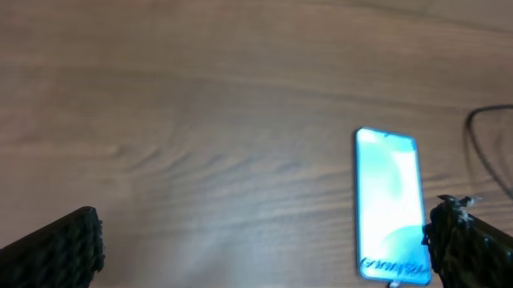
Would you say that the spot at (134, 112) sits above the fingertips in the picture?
Yes.
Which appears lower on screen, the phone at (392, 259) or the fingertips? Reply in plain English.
In the frame, the phone at (392, 259) appears lower than the fingertips.
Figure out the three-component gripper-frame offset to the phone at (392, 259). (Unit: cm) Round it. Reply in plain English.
The move that takes the tool tip to the phone, in its own frame, is 13 cm to the right, 20 cm down and 15 cm forward.
